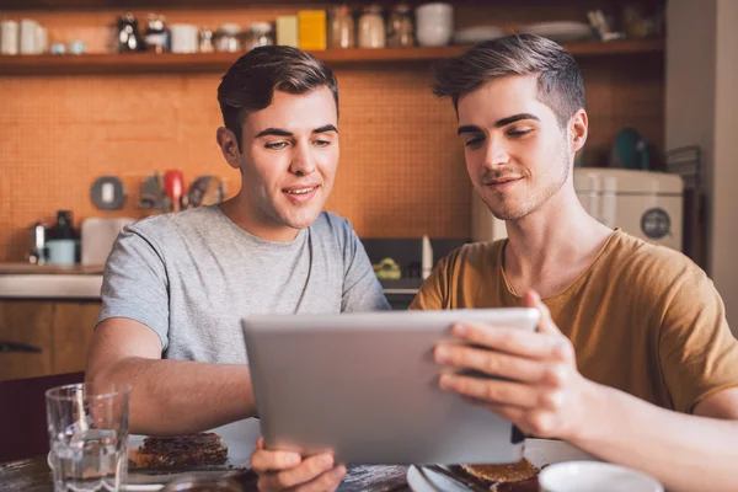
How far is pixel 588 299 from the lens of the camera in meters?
1.19

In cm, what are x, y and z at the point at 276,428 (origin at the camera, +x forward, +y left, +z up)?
(73, 10, -20)

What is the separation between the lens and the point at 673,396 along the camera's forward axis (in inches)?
41.9

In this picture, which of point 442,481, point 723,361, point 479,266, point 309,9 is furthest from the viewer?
point 309,9

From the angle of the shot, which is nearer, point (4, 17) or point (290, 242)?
point (290, 242)

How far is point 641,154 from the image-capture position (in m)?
3.03

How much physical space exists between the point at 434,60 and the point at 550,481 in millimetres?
2700

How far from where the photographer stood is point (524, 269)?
51.8 inches

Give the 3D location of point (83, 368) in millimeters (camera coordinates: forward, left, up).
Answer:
(2678, 1170, -501)

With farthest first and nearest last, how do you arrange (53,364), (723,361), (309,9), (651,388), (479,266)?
1. (309,9)
2. (53,364)
3. (479,266)
4. (651,388)
5. (723,361)

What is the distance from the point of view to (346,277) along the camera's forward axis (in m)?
1.64

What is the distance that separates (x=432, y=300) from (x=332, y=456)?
707 millimetres

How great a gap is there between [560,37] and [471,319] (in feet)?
8.56

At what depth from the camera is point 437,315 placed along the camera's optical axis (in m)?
0.62

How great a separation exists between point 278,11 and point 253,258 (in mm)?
2136

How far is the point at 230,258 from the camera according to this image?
149 cm

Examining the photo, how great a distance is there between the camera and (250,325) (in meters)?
0.64

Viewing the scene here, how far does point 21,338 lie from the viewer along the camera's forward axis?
2697 mm

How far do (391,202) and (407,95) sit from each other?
0.54 m

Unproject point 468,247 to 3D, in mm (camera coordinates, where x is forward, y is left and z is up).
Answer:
(1476, -223, -4)

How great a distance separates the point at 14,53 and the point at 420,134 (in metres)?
2.04

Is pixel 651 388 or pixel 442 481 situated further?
pixel 651 388

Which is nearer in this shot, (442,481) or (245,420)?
(442,481)
